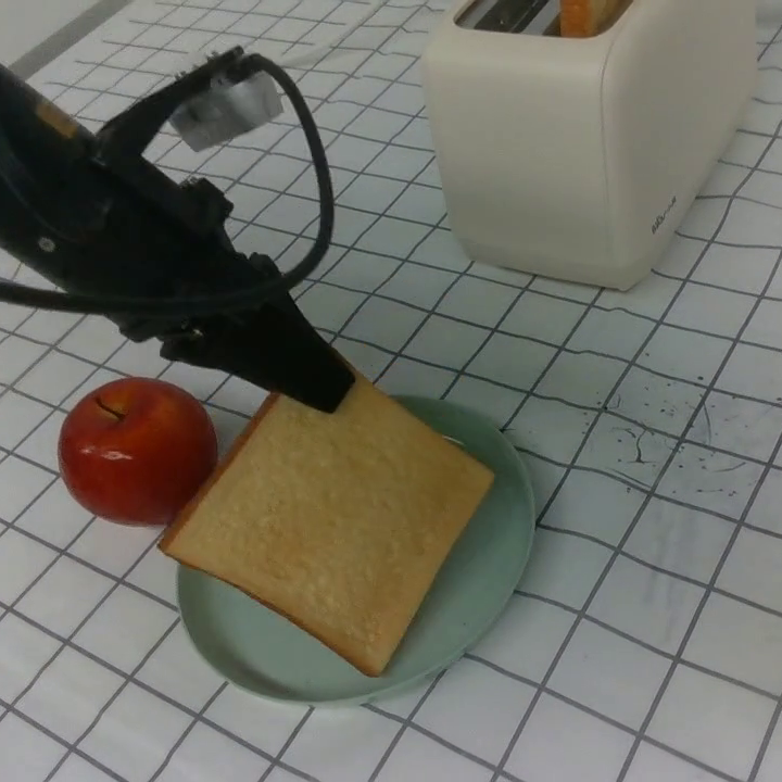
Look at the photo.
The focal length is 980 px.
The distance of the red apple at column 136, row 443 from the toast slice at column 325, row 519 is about 12.5 cm.
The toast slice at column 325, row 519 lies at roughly 46.2 cm from the camera.
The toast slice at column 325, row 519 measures 11.3 cm across.
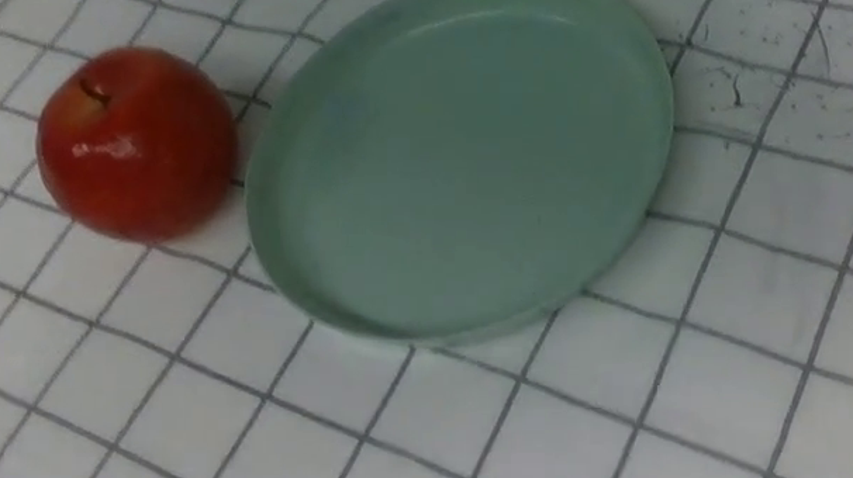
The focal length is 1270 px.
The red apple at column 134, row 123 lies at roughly 52.9 cm from the camera.
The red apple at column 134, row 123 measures 8.4 cm across.
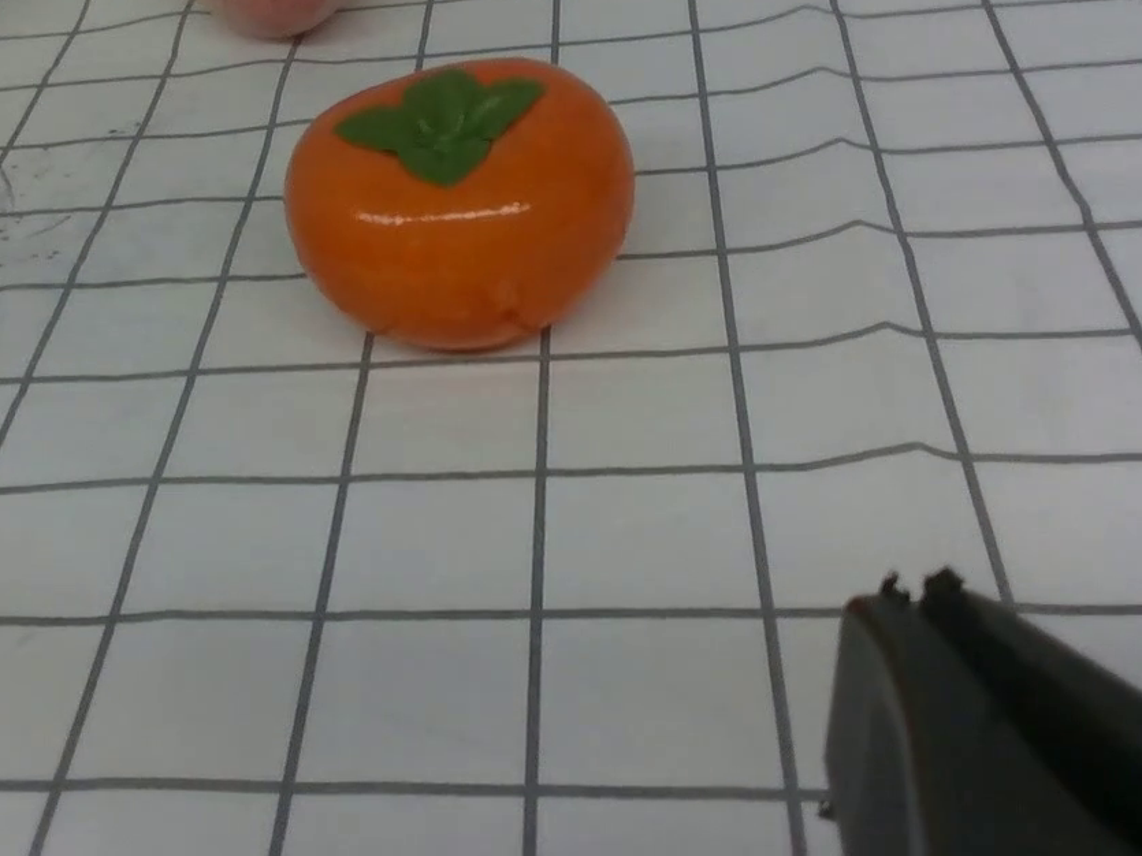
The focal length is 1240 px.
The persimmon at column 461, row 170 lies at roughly 28.6 cm from the camera.
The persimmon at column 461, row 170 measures 8.4 cm across.
